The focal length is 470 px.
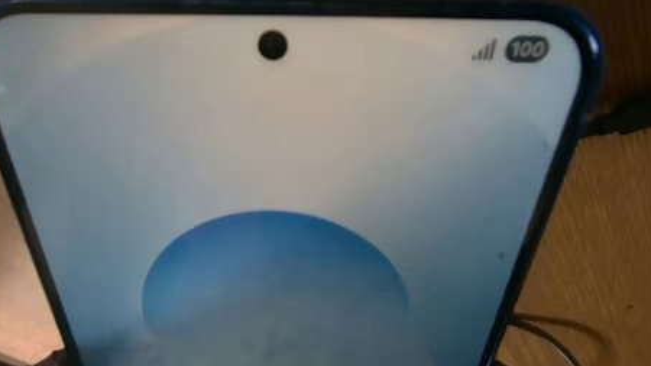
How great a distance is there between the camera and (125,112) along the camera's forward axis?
6.1cm

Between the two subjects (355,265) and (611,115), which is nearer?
(355,265)

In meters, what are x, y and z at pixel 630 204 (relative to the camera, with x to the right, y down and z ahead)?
(0.122, 0.009, 0.197)

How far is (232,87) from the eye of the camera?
6.0 centimetres

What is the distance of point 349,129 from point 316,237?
0.02 meters

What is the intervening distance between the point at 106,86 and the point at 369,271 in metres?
0.05

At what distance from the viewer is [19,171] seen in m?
0.06

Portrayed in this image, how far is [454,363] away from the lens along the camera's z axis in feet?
0.27

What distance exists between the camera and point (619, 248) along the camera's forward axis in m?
0.22

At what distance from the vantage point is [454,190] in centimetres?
6.7

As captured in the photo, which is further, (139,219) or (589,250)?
(589,250)

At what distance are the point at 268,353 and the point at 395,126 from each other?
4.6 centimetres

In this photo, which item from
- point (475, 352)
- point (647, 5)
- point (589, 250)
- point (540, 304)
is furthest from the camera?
point (540, 304)

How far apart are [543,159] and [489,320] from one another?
0.096ft

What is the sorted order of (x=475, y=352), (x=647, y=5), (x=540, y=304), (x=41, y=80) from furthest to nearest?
(x=540, y=304), (x=647, y=5), (x=475, y=352), (x=41, y=80)

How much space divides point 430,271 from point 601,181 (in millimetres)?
145

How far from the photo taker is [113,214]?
0.07 m

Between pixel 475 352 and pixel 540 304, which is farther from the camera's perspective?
pixel 540 304

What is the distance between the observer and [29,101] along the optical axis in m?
0.06

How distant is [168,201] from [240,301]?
2.1 centimetres

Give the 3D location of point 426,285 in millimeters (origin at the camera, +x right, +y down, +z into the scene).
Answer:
(16, 16, 76)

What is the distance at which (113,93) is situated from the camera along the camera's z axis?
0.06 m

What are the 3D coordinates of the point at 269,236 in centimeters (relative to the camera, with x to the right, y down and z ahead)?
(-0.9, 0.8, 7.1)
